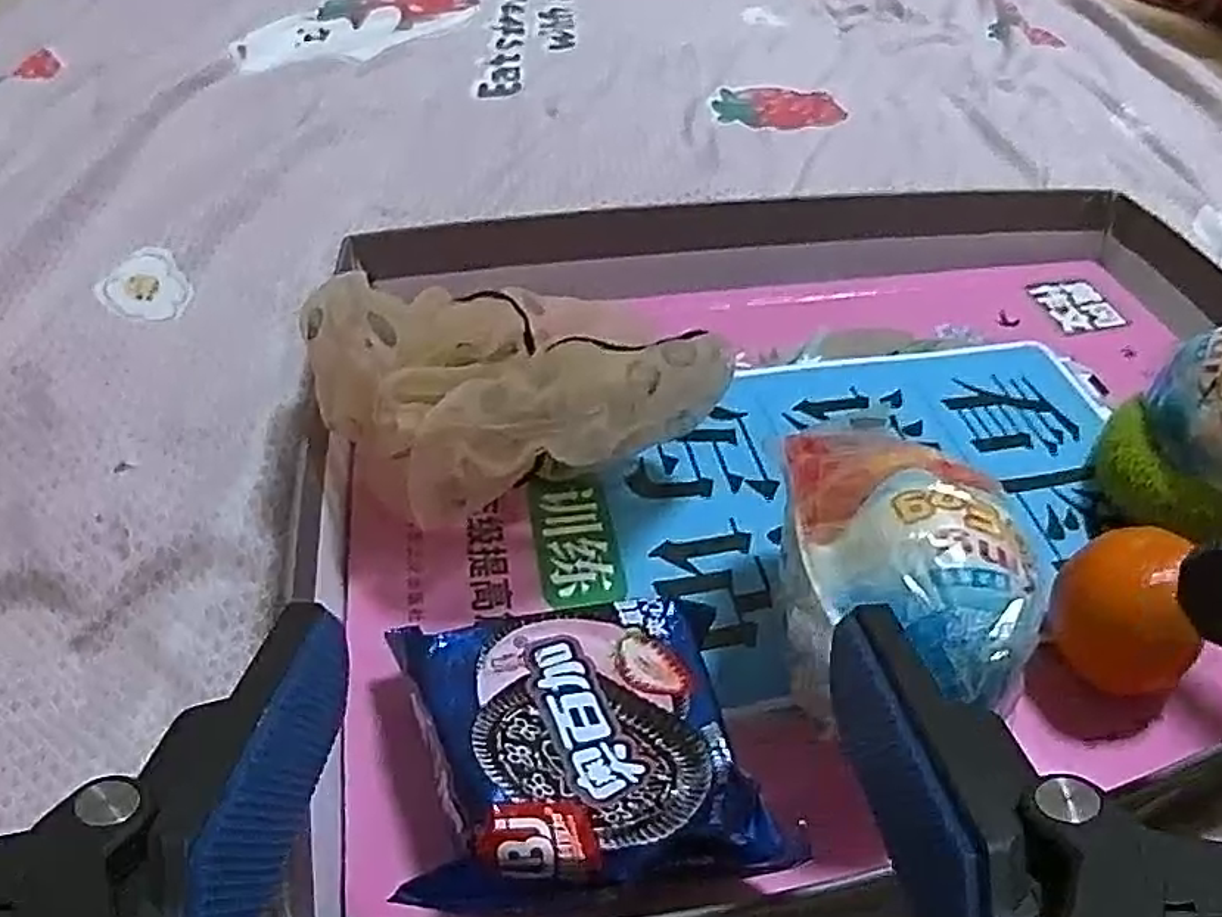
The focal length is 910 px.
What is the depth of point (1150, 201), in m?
0.389
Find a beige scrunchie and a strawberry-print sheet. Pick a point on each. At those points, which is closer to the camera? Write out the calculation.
Beige scrunchie: at (496, 389), depth ≈ 20.0 cm
Strawberry-print sheet: at (466, 65), depth ≈ 47.5 cm
Compare the depths: 20.0 < 47.5
Answer: beige scrunchie
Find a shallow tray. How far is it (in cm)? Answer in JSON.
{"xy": [731, 227], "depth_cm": 31.1}
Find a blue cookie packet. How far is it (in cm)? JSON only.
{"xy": [599, 758], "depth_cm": 14.4}
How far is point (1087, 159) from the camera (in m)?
0.425
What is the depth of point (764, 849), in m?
0.139
